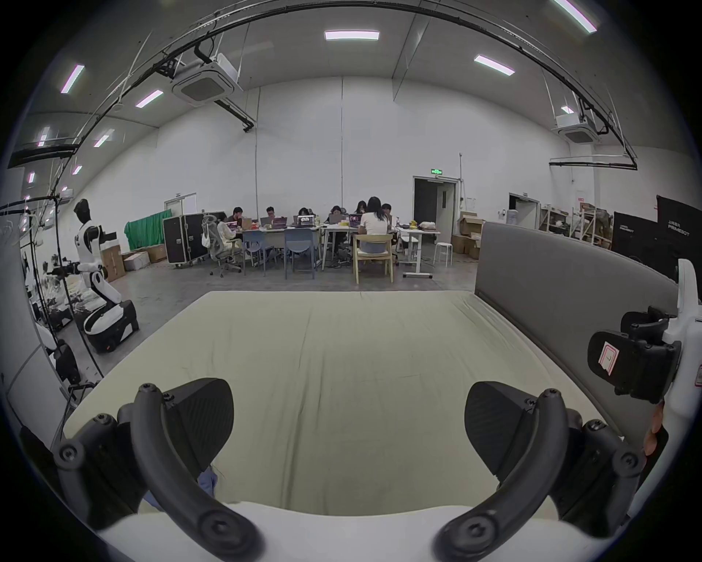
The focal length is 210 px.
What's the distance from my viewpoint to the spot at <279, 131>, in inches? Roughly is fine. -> 191in
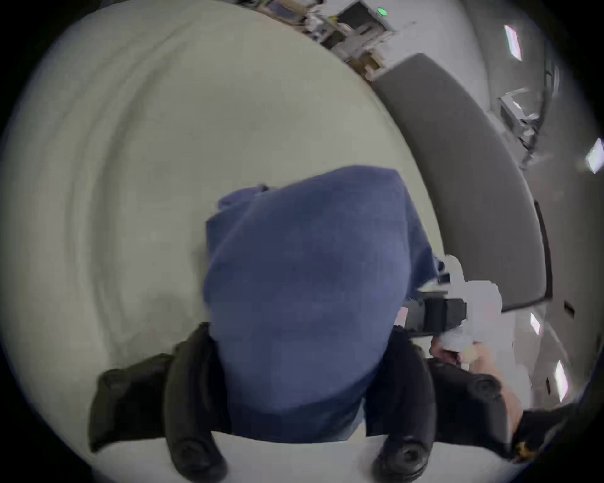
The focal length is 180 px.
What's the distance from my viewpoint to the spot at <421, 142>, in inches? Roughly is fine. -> 26in
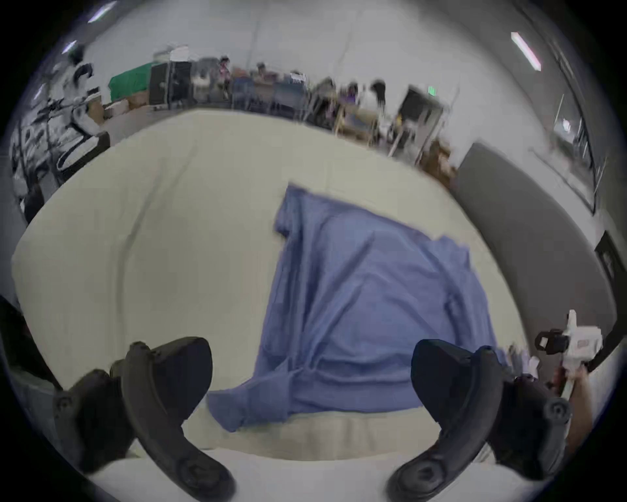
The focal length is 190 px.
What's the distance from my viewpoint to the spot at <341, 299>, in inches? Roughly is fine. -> 12in
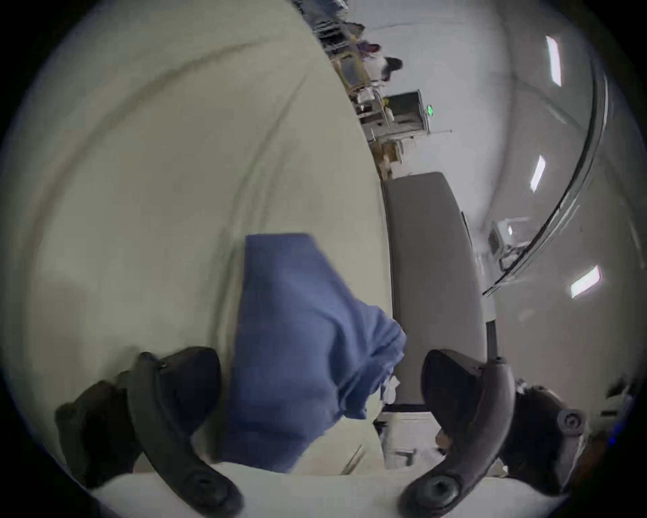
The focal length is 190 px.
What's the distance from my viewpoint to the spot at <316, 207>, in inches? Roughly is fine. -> 9in
